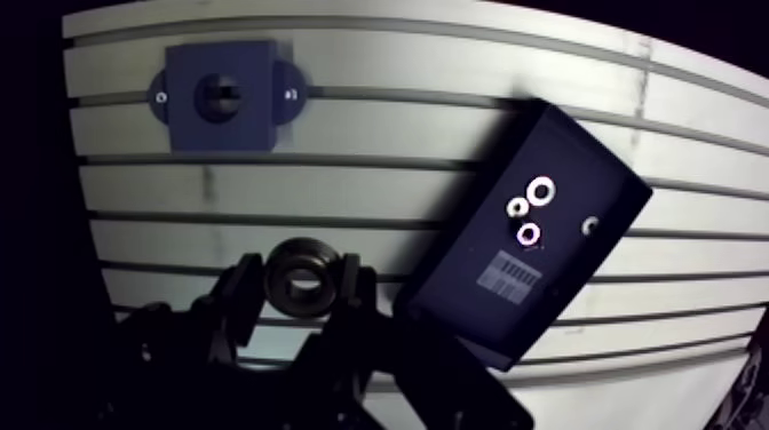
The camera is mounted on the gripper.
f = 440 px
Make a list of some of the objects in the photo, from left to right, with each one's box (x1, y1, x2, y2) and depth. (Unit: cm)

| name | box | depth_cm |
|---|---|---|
| blue block with hole | [148, 40, 307, 152] | 29.1 |
| small metal ring | [264, 238, 339, 318] | 17.0 |
| small metal ring | [506, 197, 530, 218] | 33.4 |
| small metal ring | [516, 222, 541, 247] | 33.3 |
| small metal ring | [526, 176, 556, 207] | 32.0 |
| small metal ring | [581, 216, 598, 237] | 34.4 |

